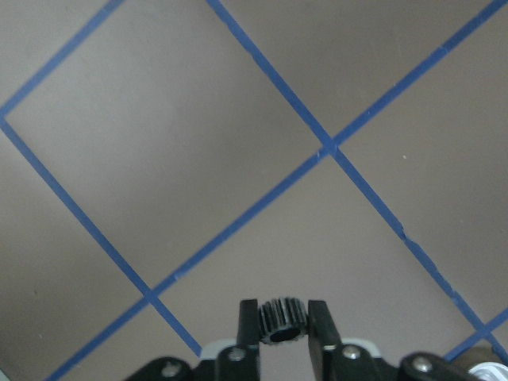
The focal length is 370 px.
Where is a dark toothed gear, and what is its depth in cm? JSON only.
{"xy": [282, 315], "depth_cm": 14.2}
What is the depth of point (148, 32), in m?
0.361
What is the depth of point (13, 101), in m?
0.377
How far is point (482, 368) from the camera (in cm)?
36.5
